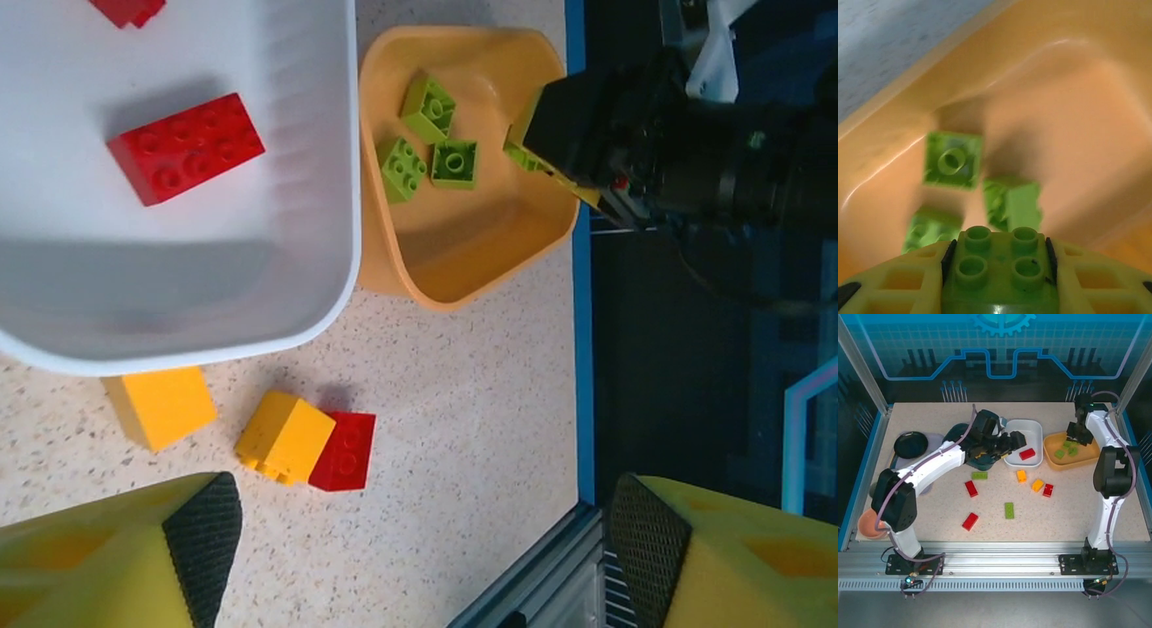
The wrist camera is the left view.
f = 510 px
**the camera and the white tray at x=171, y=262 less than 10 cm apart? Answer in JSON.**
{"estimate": false}

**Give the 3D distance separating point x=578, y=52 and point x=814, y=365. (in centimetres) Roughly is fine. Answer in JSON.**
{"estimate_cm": 43}

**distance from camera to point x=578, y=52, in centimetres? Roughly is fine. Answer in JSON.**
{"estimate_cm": 61}

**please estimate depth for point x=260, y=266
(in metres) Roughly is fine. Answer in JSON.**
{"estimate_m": 0.28}

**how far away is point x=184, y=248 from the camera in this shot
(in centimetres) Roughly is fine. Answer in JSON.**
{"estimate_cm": 25}

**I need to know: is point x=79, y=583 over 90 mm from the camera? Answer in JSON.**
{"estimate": false}

